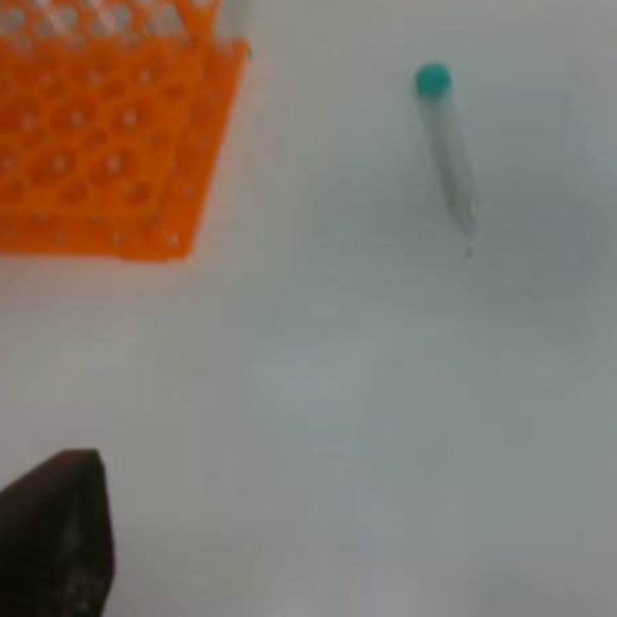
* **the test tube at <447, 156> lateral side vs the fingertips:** Right
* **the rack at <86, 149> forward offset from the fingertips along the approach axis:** 0.346 metres
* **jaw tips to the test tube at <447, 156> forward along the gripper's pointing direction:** 0.375 metres
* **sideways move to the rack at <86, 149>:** Left: 0.170 metres
